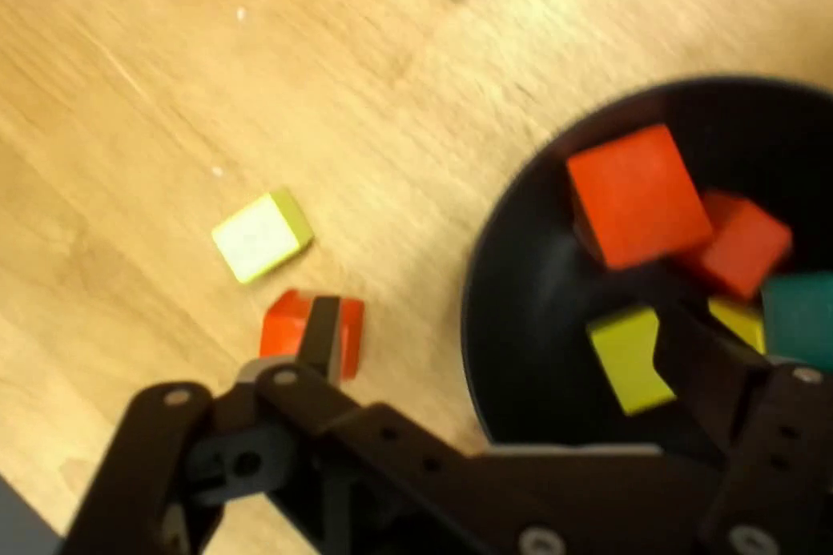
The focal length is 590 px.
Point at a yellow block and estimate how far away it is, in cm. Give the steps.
Position in the image: (264, 236)
Edges: (224, 259), (302, 210)
Span in pixels = √((302 − 224)² + (259 − 210)²) = 92 px
Physical span ≈ 4.4 cm
Depth = focal length × physical span ÷ span in pixels = 590 × 4.4 ÷ 92 = 28.2 cm
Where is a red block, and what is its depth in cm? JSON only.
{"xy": [285, 327], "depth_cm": 26.1}
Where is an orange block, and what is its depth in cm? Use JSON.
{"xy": [638, 191], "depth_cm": 22.5}
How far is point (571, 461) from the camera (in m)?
0.094
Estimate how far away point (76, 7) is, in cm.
30.3
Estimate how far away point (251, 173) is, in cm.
29.4
